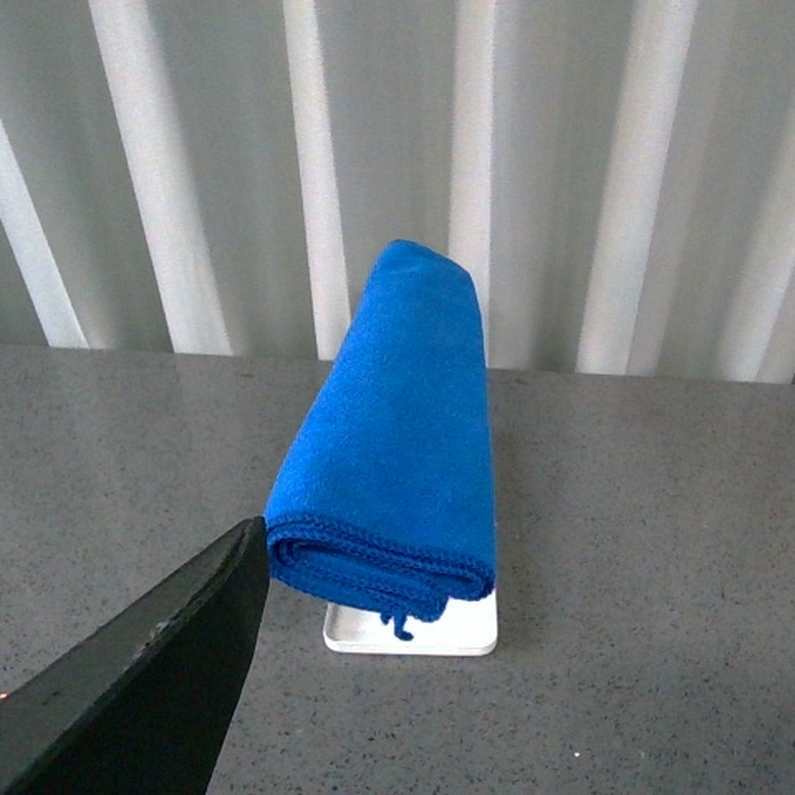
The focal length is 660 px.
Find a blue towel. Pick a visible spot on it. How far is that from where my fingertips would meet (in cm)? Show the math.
Where the fingertips would meet: pixel (529, 546), depth ≈ 10.2 cm
Blue towel: pixel (381, 501), depth ≈ 29.9 cm
Ahead = object depth - fingertip depth = 29.9 - 10.2 = 19.7 cm
Right of the fingertips ≈ -4.9 cm
Down from the fingertips ≈ 2.1 cm
Total distance = sqrt(ahead^2 + right^2 + down^2) = sqrt(19.7^2 + (-4.9)^2 + 2.1^2) = 20.4 cm
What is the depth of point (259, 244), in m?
0.685
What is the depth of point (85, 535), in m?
0.477
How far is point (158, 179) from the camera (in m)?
0.606
